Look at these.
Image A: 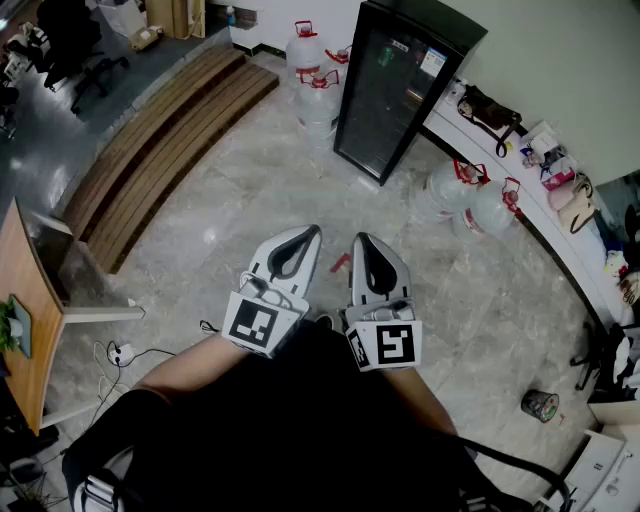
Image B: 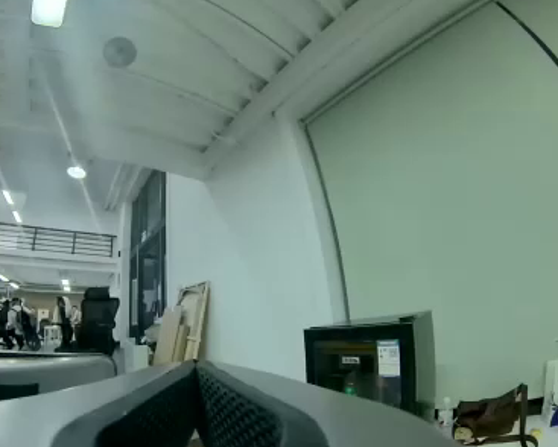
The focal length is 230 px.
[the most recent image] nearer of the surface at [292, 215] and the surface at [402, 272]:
the surface at [402, 272]
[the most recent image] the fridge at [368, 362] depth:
0.65 m
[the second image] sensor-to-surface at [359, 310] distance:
1.35 m
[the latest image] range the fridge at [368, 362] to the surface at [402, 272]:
0.74 m
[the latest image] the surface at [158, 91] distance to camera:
1.60 m
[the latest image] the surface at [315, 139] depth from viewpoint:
1.82 m
